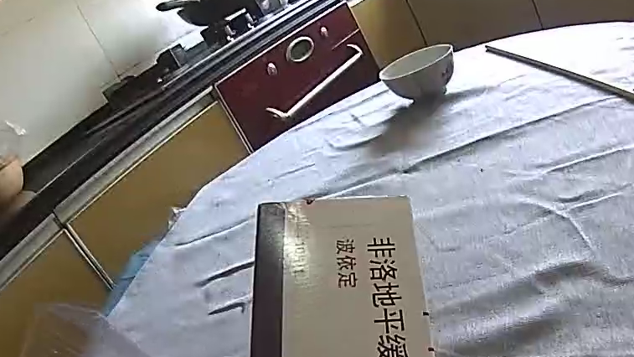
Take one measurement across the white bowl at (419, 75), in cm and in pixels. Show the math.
Actual size ~ 10.3 cm
Opposite edges: (381, 80), (452, 67)
Size in pixels = sqrt((452 - 381)**2 + (80 - 67)**2) = 72 px
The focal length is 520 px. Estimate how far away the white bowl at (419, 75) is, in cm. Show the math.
Depth = focal length * actual size / size in pixels = 520 * 10.3 / 72 = 74.4 cm
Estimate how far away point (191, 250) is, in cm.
67.5
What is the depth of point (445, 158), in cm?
54.9
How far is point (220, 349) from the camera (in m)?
0.452
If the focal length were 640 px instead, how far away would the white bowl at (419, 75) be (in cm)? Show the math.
Depth = focal length * actual size / size in pixels = 640 * 10.3 / 72 = 91.6 cm
